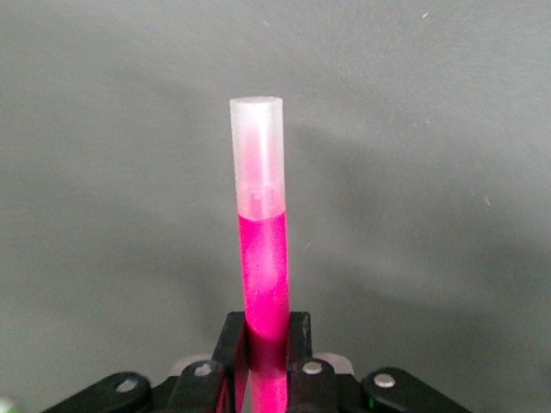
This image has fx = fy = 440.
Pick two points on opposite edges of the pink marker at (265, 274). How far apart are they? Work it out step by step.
Physical size ≈ 1.4 cm
Opposite edges: (243, 276), (287, 274)
Size in pixels = √((287 - 243)² + (276 - 274)²) = 44 px
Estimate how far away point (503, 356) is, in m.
0.245
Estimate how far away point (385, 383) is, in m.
0.109
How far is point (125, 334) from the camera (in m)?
0.247
